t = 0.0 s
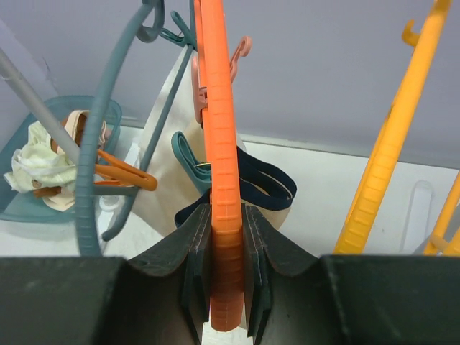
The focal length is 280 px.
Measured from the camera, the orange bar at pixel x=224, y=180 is 11.4 centimeters away.
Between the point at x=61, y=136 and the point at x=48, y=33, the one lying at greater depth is the point at x=48, y=33.
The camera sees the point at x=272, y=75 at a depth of 56.7 centimeters.
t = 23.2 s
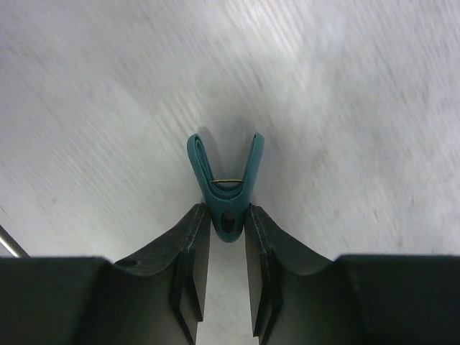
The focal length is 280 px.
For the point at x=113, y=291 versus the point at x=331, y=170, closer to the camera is the point at x=113, y=291.
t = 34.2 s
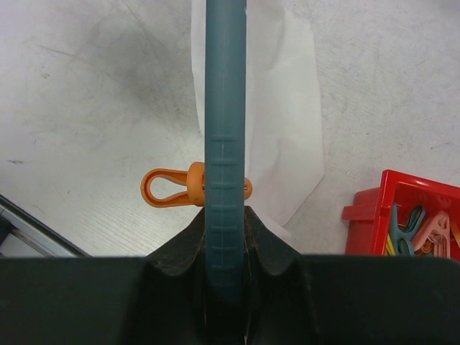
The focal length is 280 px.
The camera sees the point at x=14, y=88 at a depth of 32.9 centimeters.
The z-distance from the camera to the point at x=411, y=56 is 32.4 centimeters.
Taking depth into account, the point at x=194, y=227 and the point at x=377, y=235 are 16.9 centimeters apart.
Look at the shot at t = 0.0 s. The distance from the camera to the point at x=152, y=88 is 68.6 centimeters.
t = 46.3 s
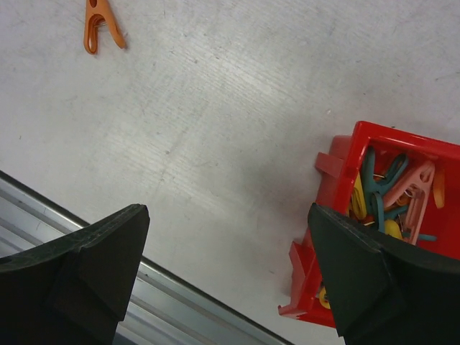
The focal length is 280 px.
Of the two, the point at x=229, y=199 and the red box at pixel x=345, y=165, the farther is the point at x=229, y=199.
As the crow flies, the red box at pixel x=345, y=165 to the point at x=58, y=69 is 27.2 centimeters.
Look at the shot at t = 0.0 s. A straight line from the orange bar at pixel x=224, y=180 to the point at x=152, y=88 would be 63.5 centimeters long.
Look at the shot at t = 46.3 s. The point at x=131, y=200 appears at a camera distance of 28.4 centimeters.
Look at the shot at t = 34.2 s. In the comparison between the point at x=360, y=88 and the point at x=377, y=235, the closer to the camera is the point at x=377, y=235.
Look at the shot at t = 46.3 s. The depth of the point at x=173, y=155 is 27.4 centimeters.
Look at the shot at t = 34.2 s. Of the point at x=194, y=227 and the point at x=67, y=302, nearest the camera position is the point at x=67, y=302.
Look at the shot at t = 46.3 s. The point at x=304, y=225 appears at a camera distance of 27.5 centimeters.
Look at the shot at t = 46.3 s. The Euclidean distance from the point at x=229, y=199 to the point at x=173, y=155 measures 6.9 centimeters.
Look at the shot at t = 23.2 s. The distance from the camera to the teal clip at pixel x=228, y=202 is 13.3 centimeters.
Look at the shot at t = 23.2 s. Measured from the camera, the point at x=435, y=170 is 13.7 centimeters away.
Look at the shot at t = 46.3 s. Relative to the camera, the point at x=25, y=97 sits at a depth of 27.6 centimeters.
